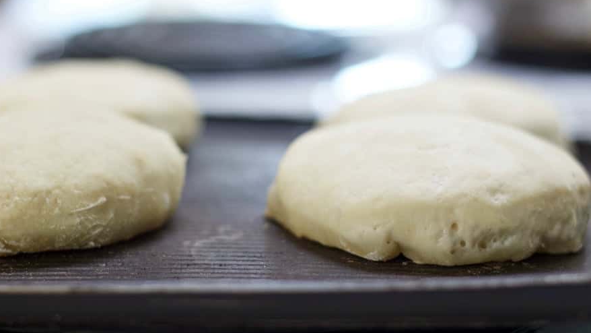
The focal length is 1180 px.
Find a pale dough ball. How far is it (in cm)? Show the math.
Pixel: (465, 102)
Endpoints: (324, 121), (557, 110)
Size in the image = √((557 - 324)² + (121 - 110)²) = 233 px
Real size ≈ 9.0 cm
Distance from the camera = focal length · real size / size in the image = 1180 · 9.0 / 233 = 45.6 cm
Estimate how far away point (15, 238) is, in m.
0.371
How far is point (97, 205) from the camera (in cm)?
37.8
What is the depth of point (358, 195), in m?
0.371
